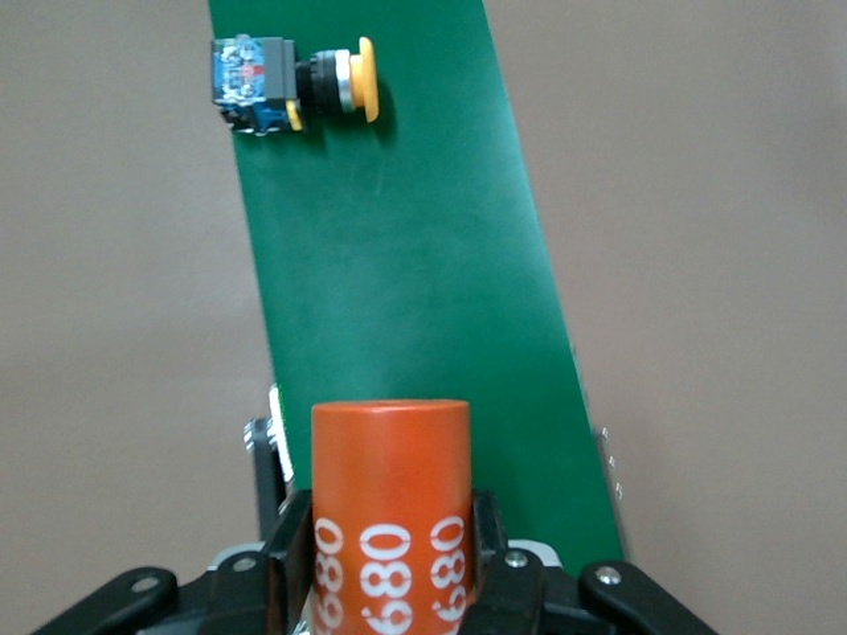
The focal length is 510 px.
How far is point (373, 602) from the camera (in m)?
0.121
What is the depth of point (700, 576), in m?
0.313
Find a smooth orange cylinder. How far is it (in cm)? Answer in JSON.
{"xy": [392, 509], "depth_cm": 12.4}
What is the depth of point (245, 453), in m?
0.315
